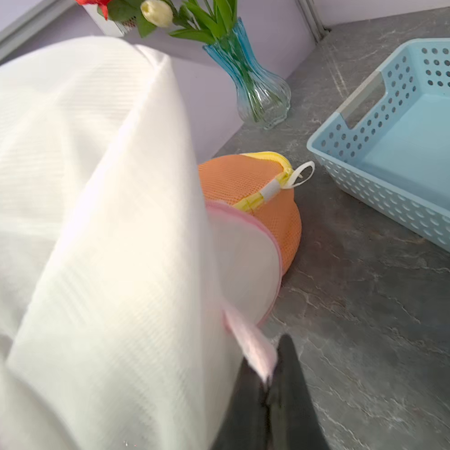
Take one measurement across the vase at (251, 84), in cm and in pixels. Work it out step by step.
True size ≈ 18.9 cm
Opposite edges: (219, 39), (279, 122)
Apparent size = √((279 - 219)² + (122 - 39)²) = 102 px
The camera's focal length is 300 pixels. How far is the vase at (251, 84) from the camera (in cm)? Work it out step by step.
Distance from the camera = focal length · true size / apparent size = 300 · 18.9 / 102 = 55.6 cm
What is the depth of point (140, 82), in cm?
8.0
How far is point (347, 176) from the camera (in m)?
0.349
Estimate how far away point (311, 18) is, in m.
0.838
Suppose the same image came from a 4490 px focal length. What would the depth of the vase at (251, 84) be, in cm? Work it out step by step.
Distance from the camera = focal length · true size / apparent size = 4490 · 18.9 / 102 = 832.0 cm
